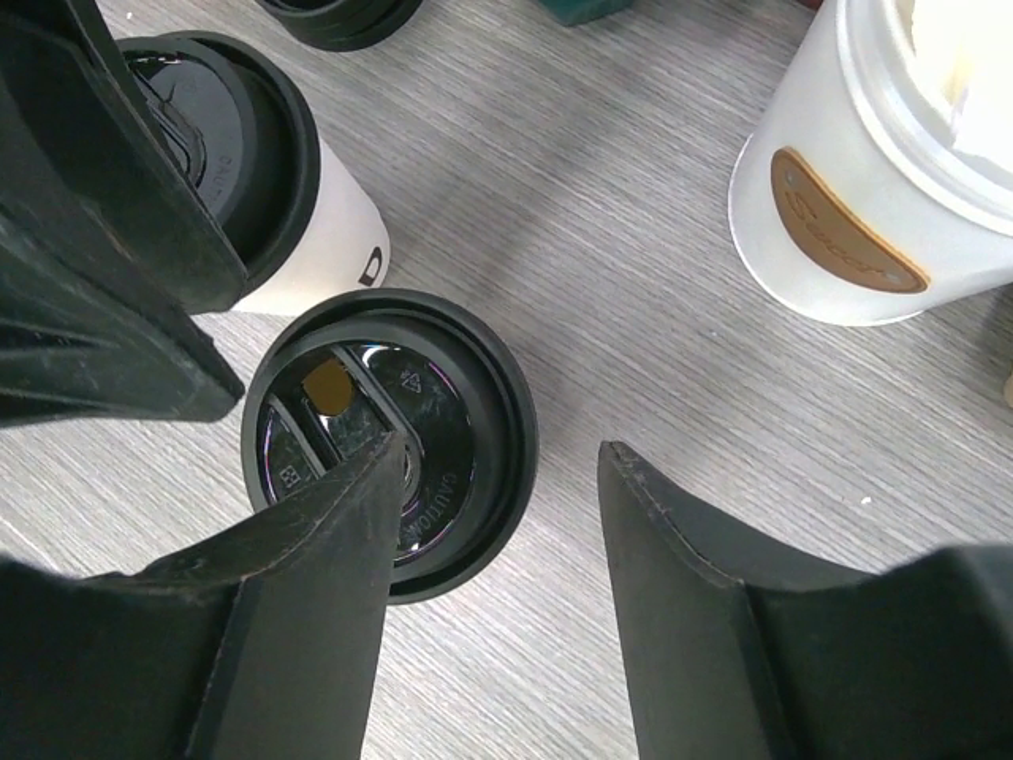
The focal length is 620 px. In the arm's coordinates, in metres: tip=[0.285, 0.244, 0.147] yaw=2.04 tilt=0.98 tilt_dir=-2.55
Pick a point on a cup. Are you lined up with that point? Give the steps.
Cup: at (863, 222)
Going straight down, the gripper lands at: (506, 453)
Gap right in the picture: about 0.095 m
Gap up in the picture: about 0.063 m
Picture right, in the arm's axes = (cos(yaw), sin(yaw)) = (cos(2.04), sin(2.04)) = (-0.452, 0.892)
Picture up, in the arm's axes = (-sin(yaw), cos(yaw)) = (-0.892, -0.452)
Move = gap right * picture right + gap up * picture up = 0.095 * (-0.452, 0.892) + 0.063 * (-0.892, -0.452) = (-0.099, 0.056) m
Goal = tip + move = (0.285, 0.244) + (-0.099, 0.056) = (0.186, 0.300) m
Distance to move = sqrt((-0.099)^2 + 0.056^2) = 0.114 m
Lined up (within 0.02 m)? 0.114 >= 0.02, so no
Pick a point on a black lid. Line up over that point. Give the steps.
Black lid: at (385, 360)
Going straight down, the gripper lands at: (506, 453)
Gap right in the picture: about -0.031 m
Gap up in the picture: about 0.023 m
Picture right, in the arm's axes = (cos(yaw), sin(yaw)) = (cos(2.04), sin(2.04)) = (-0.452, 0.892)
Picture up, in the arm's axes = (-sin(yaw), cos(yaw)) = (-0.892, -0.452)
Move = gap right * picture right + gap up * picture up = -0.031 * (-0.452, 0.892) + 0.023 * (-0.892, -0.452) = (-0.007, -0.038) m
Goal = tip + move = (0.285, 0.244) + (-0.007, -0.038) = (0.278, 0.206) m
Distance to move = sqrt((-0.007)^2 + (-0.038)^2) = 0.039 m
Lined up before moving (within 0.02 m)? 0.039 >= 0.02, so no
